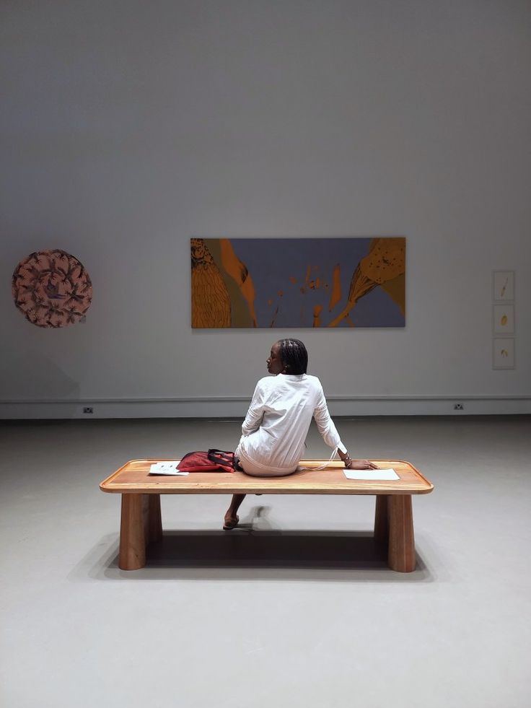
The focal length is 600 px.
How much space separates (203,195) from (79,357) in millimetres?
2724

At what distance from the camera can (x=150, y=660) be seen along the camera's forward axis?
2.22 m

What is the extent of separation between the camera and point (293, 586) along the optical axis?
2859 mm

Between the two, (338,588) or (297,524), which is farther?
(297,524)

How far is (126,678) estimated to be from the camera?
6.89 ft

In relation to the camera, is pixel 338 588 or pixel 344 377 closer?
pixel 338 588

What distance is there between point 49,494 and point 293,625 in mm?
2694

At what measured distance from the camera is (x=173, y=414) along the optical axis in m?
8.09

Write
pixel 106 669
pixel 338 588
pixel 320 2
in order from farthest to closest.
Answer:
pixel 320 2 > pixel 338 588 > pixel 106 669

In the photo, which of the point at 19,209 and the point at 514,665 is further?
the point at 19,209

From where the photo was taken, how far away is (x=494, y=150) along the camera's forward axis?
809 centimetres

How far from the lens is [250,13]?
7.98 m

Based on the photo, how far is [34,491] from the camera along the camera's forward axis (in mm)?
4590

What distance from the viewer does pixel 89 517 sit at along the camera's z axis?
13.1 ft

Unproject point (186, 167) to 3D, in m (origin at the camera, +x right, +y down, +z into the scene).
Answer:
(-1.05, -2.47, 8.04)

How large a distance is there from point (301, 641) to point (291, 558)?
879 millimetres

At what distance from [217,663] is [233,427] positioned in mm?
5109

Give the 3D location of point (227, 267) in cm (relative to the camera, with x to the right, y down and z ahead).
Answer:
(-50, -115, 803)

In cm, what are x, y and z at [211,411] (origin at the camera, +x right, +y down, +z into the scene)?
(-73, 76, 807)

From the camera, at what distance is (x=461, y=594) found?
2.78 meters

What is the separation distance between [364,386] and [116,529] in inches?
195

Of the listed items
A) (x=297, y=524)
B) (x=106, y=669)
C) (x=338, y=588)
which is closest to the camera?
(x=106, y=669)

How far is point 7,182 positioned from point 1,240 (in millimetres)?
779
